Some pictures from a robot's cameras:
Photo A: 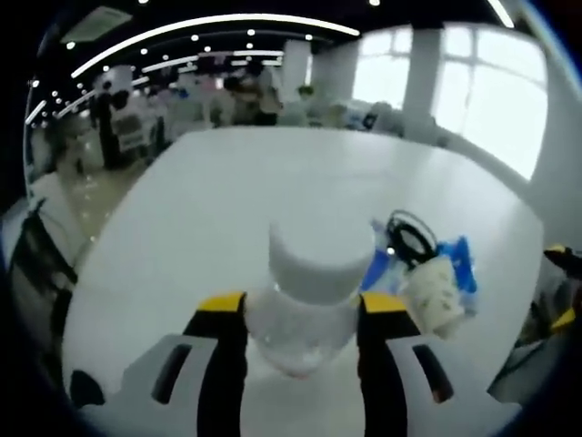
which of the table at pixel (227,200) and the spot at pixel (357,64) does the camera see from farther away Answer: spot at pixel (357,64)
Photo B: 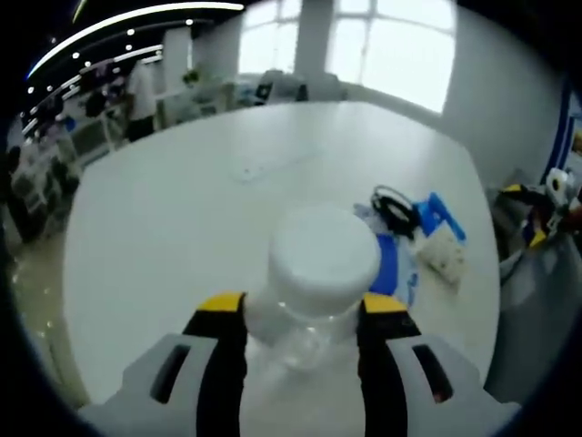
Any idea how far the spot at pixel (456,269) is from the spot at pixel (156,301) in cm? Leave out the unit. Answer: 41.0
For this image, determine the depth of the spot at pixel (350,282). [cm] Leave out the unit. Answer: 6.0
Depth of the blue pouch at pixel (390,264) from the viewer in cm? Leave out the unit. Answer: 24.4
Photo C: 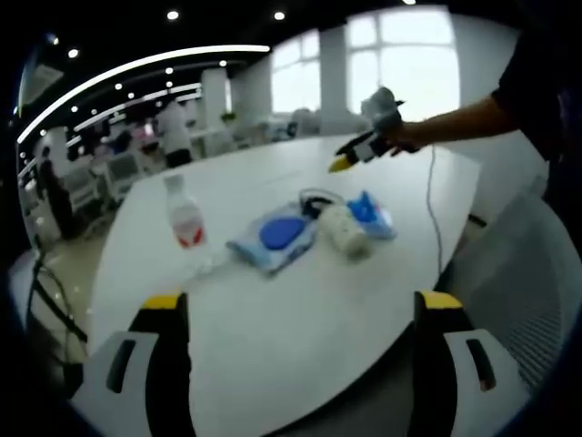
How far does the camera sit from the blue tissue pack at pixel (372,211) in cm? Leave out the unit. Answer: 39.0
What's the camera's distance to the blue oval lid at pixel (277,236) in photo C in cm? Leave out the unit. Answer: 37.2
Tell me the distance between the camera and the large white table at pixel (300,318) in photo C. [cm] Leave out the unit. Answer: 23.2
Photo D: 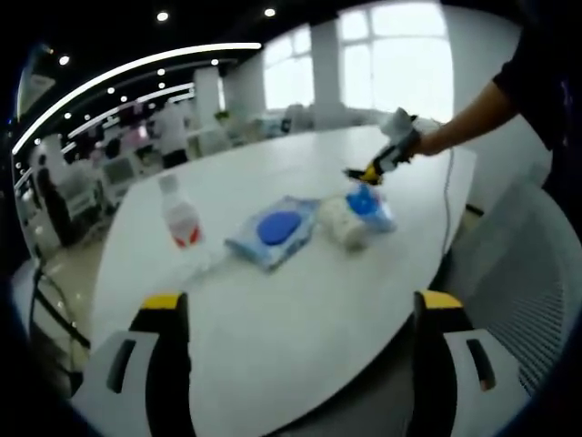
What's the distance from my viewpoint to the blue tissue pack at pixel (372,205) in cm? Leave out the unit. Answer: 38.9
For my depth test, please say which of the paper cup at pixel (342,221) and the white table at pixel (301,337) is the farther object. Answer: paper cup
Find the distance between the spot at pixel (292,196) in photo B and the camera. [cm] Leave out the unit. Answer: 35.6
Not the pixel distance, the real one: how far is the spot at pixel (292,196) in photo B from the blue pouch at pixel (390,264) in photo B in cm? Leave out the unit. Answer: 20.8
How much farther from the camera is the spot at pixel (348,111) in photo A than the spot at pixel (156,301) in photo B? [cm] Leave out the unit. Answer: 265.7
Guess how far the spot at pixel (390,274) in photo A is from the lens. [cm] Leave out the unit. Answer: 24.5
